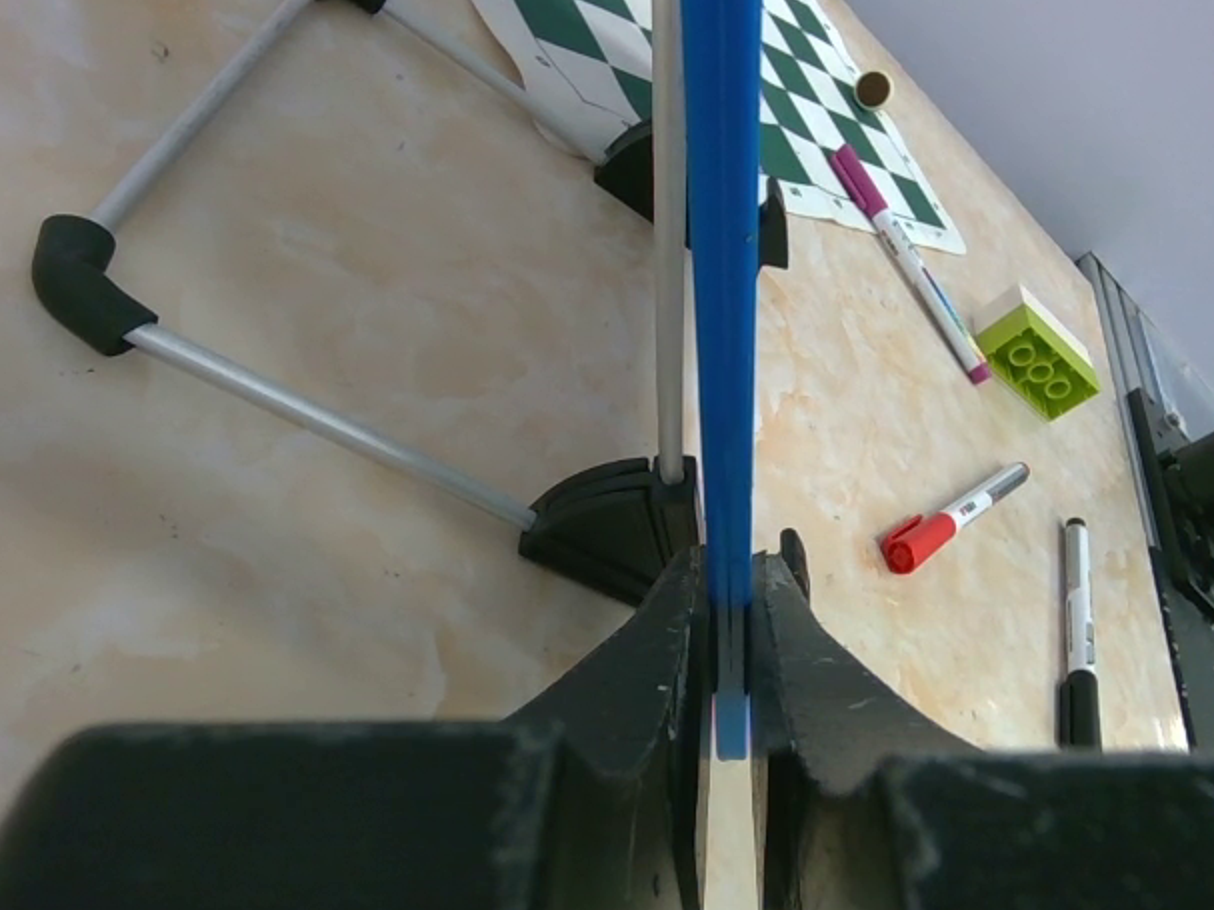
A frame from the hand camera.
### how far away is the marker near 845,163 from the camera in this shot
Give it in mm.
Roughly 450 millimeters.

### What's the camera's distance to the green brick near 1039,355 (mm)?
The green brick near 1039,355 sits about 453 millimeters away.

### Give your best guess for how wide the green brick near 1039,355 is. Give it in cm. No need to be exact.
About 4 centimeters, judging by the image.

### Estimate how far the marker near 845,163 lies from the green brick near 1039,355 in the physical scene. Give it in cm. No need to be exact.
Estimated: 14 centimeters.

